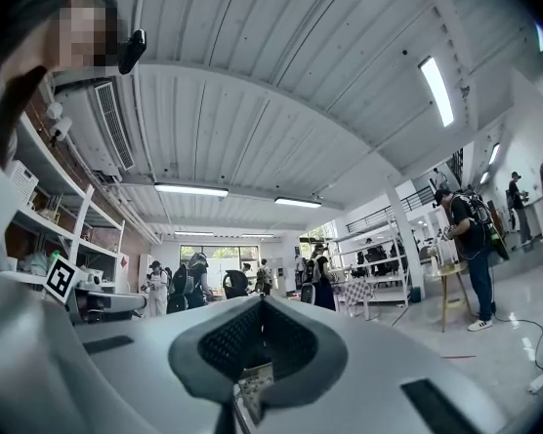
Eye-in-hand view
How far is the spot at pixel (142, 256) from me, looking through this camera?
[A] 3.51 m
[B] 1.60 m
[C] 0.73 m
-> A
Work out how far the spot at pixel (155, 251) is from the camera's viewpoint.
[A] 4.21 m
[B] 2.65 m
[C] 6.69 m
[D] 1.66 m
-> A
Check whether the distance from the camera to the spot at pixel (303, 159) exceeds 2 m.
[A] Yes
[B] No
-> A
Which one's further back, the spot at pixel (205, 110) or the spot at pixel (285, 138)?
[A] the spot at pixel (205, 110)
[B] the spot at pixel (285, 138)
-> B
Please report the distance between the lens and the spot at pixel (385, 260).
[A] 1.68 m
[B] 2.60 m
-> B
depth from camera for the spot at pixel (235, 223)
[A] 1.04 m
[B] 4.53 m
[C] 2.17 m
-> B
